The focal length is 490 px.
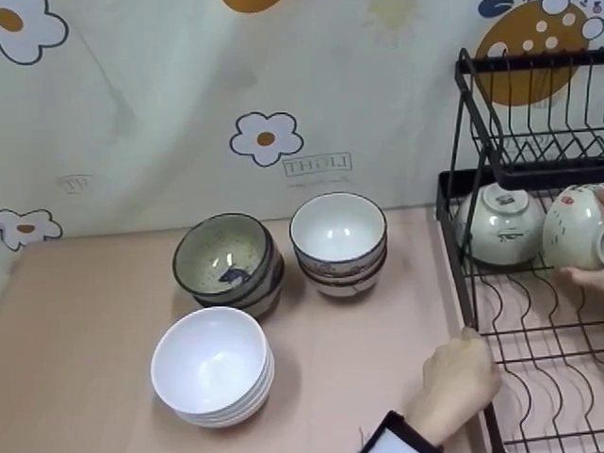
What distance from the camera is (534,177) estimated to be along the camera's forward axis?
0.406 m

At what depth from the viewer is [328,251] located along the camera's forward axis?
0.606m

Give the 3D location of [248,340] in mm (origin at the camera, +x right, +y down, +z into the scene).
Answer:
(-53, 116, 509)

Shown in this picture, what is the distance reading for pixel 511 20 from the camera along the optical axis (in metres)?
0.513

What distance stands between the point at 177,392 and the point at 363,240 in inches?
10.45

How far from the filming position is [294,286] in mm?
667

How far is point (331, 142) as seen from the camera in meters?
0.648

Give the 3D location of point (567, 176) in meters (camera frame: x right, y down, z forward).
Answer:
(0.230, -0.044, 0.401)

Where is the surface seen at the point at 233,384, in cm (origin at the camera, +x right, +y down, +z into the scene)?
(-6.7, 15.7, 49.6)

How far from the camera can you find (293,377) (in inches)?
22.85

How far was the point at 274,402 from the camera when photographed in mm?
562

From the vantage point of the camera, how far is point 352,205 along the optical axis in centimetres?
61.2

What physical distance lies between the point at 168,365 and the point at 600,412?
461mm

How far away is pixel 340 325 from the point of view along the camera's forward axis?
2.040 ft

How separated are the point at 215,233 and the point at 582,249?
43.7 cm

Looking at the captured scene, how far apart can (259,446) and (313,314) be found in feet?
0.577
